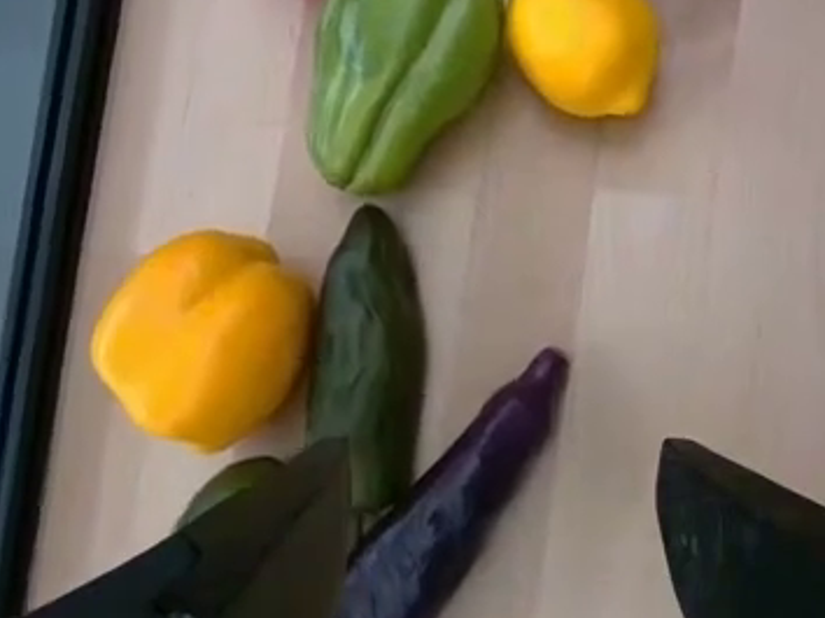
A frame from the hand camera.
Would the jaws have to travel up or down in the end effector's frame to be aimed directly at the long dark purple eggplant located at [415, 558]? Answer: Down.
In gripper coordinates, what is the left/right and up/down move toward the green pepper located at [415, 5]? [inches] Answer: Left 0.9 in; up 3.0 in.
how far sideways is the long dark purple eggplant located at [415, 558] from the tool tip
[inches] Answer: Left 0.8 in.
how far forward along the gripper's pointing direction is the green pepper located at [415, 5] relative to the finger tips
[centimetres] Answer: 20.2 cm.
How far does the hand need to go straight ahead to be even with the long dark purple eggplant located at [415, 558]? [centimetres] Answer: 13.8 cm.
